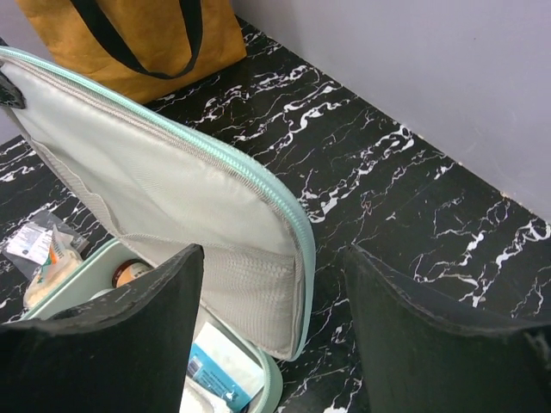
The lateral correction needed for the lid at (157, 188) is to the left.
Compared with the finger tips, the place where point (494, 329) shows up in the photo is lower.
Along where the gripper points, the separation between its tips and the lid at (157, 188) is 6 centimetres.
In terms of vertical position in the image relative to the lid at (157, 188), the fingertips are further down.
